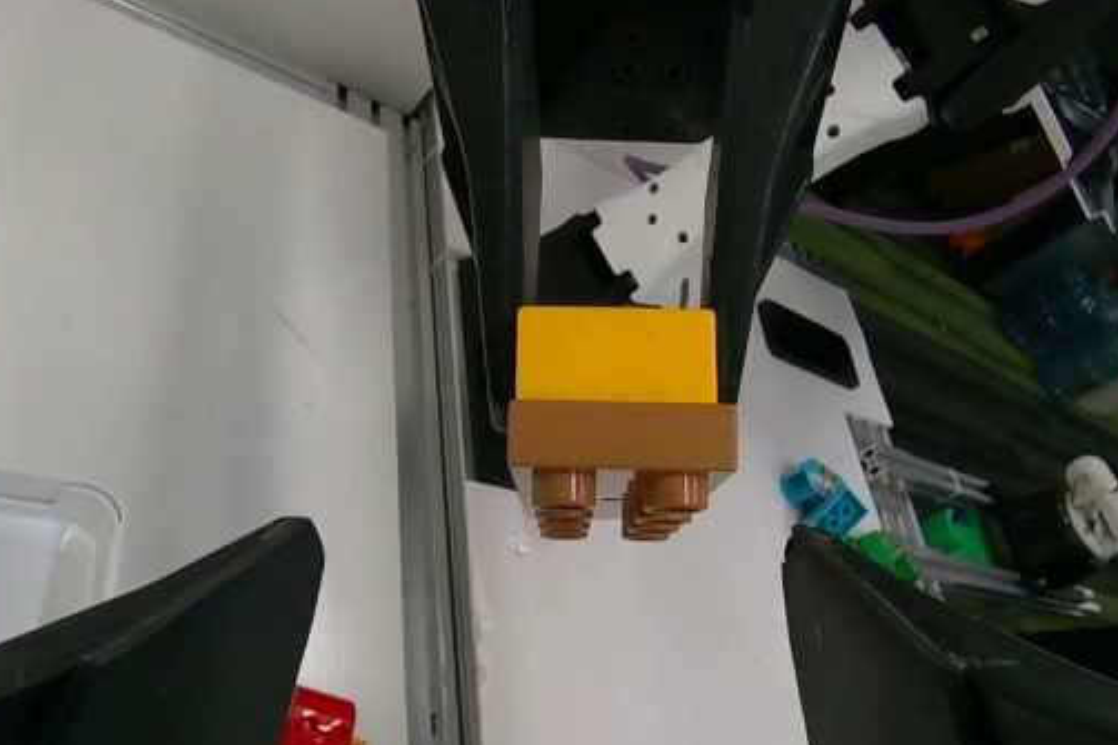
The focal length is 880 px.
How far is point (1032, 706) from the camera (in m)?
0.072
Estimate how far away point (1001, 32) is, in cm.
42.3
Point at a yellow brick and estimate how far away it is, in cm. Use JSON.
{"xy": [579, 354], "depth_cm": 14.1}
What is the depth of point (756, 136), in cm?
14.1
